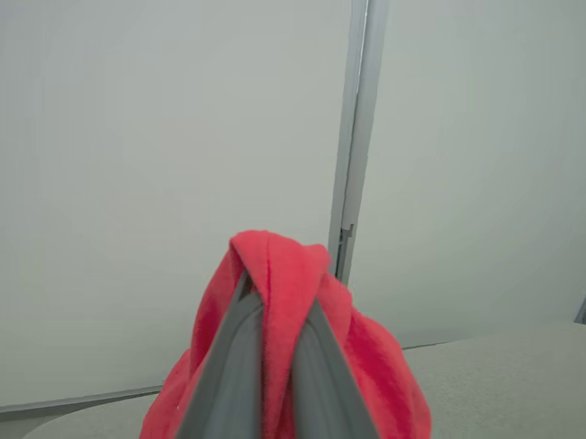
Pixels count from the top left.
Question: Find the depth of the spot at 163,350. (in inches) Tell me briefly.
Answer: Depth: 27.0 in.

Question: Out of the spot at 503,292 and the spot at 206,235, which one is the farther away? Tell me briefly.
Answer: The spot at 503,292, it's more distant.

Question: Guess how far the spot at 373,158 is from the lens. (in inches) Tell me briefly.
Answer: Roughly 27.3 in.

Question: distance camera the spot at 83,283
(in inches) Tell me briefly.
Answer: I'd say 22.7 in.

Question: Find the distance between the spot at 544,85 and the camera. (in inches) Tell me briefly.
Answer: 29.9 in.

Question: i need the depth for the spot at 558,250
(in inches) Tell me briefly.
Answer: It's roughly 39.2 in from the lens.

